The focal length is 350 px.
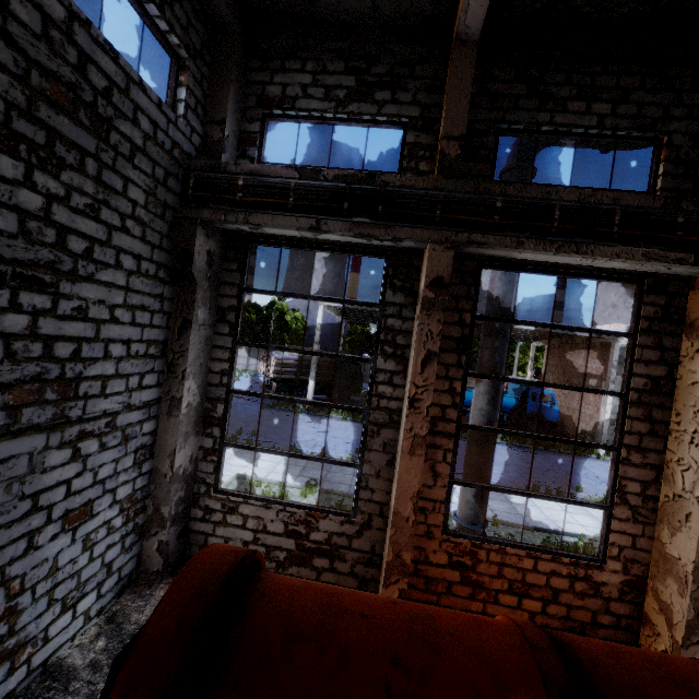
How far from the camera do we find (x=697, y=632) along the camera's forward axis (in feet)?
17.5

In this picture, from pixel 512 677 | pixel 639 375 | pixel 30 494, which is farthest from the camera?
pixel 639 375

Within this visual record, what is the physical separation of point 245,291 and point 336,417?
1807cm

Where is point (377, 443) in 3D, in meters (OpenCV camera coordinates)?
(0.53, 1.80, 6.64)

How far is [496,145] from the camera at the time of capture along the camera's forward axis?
256 inches

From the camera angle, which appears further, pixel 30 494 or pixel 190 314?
pixel 190 314

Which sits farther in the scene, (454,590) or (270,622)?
(454,590)

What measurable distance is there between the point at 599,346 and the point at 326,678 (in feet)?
98.5

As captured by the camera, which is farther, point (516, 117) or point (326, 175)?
point (516, 117)

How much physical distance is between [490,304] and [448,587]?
560cm

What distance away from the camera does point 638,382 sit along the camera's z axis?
6.16 m

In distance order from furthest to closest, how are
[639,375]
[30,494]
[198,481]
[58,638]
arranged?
[198,481] > [639,375] > [58,638] > [30,494]

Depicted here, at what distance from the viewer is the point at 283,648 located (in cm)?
292

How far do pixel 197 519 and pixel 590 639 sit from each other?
6.53 m

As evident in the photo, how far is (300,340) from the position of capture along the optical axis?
221ft

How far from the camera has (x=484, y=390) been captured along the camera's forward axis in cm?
741

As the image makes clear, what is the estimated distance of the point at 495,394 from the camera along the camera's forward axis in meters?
7.37

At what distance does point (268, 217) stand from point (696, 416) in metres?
7.69

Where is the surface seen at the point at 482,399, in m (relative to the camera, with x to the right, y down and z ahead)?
(2.82, 1.06, 7.43)

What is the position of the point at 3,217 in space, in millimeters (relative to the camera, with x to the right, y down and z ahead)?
(-3379, -1286, 3416)

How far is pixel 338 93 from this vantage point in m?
6.73

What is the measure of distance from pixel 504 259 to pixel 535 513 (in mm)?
10339

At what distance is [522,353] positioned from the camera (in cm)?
5200
